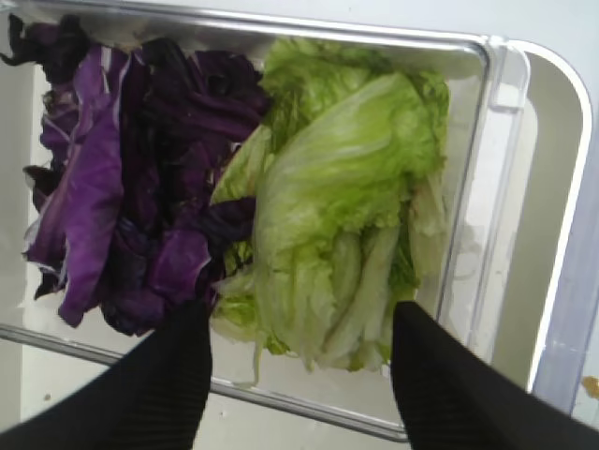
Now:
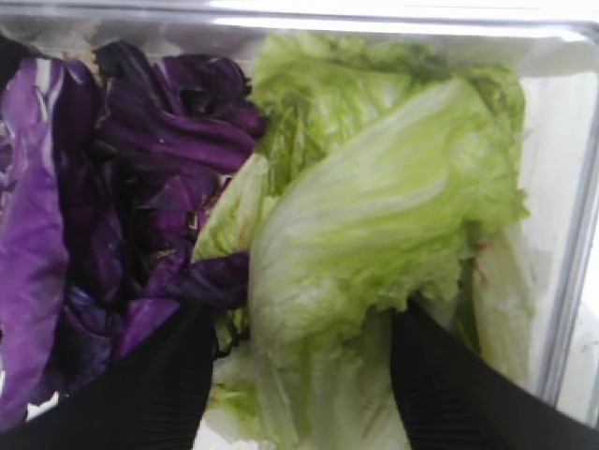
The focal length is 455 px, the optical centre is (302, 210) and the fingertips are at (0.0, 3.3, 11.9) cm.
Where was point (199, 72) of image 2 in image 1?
[222, 64]
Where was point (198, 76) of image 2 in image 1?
[221, 67]
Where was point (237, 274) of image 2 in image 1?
[244, 212]
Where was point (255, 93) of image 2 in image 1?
[265, 79]
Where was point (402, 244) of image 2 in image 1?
[361, 181]
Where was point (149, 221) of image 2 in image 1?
[176, 176]
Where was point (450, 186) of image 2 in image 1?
[393, 145]
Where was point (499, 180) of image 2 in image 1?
[425, 143]
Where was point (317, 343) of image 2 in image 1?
[301, 254]
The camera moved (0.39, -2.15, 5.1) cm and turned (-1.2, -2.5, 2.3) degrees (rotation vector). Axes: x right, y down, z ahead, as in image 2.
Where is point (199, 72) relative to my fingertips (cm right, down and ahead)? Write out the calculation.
Match in image 1: (222, 64)
Lens distortion: small
Without the rotation = (222, 64) rotated by (1.2, 2.5, -2.3) degrees = (236, 57)
Disparity in x = 236 - 199 = 37 px
Pixels from centre = 236 - 302 = -66 px
Depth = (focal length * move right - pixels from centre * move ahead) / disparity = (455 * 0.39 - (-66) * 5.1) / 37 = (177.45 - (-336.6)) / 37 = 514.05 / 37 = 13.9 cm
Right of the camera = (x - centre x) * depth / focal length = (199 - 302) * 13.9 / 455 = -3.1 cm
Down from the camera = (y - centre y) * depth / focal length = (72 - 210) * 13.9 / 455 = -4.2 cm
From the fingertips = (right, down, depth) - fingertips = (-3.1, -4.2, 13.9) - (0.0, 3.3, 11.9) = (-3.1, -7.5, 2.0) cm
If I closed now, would that point be between the fingertips? no
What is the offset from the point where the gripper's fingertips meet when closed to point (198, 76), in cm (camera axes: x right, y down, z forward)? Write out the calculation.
Match in image 1: (221, 67)
Lens distortion: small
Without the rotation = (221, 67) rotated by (1.2, 2.5, -2.3) degrees = (235, 60)
Disparity in x = 235 - 198 = 37 px
Pixels from centre = 235 - 302 = -67 px
Depth = (focal length * move right - pixels from centre * move ahead) / disparity = (455 * 0.39 - (-67) * 5.1) / 37 = (177.45 - (-341.7)) / 37 = 519.15 / 37 = 14.0 cm
Right of the camera = (x - centre x) * depth / focal length = (198 - 302) * 14.0 / 455 = -3.2 cm
Down from the camera = (y - centre y) * depth / focal length = (76 - 210) * 14.0 / 455 = -4.1 cm
From the fingertips = (right, down, depth) - fingertips = (-3.2, -4.1, 14.0) - (0.0, 3.3, 11.9) = (-3.2, -7.4, 2.1) cm
If I closed now, would that point be between the fingertips? no
